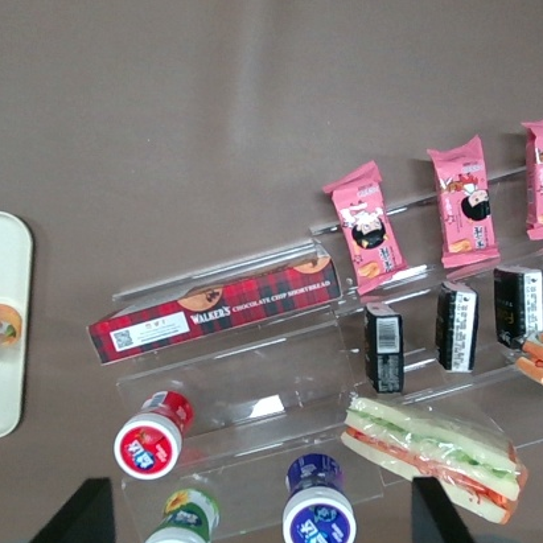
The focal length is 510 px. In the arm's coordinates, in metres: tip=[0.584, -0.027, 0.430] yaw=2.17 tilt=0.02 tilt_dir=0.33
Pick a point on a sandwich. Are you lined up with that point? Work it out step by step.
Sandwich: pixel (476, 465)
Going straight down, the gripper lands at: (291, 314)
Gap right in the image ≈ 0.134 m
Gap up in the image ≈ -0.093 m
Image right, in the arm's axes = (cos(yaw), sin(yaw)) = (cos(2.17), sin(2.17)) = (-0.564, 0.826)
Image up, in the arm's axes = (-sin(yaw), cos(yaw)) = (-0.826, -0.564)
Move = gap right * image right + gap up * image up = 0.134 * (-0.564, 0.826) + (-0.093) * (-0.826, -0.564) = (0.001, 0.163) m
Target = tip + move = (0.584, -0.027) + (0.001, 0.163) = (0.585, 0.136) m
Length of the move = sqrt(0.001^2 + 0.163^2) = 0.163 m
Lined up (within 0.02 m)? 0.163 >= 0.02, so no
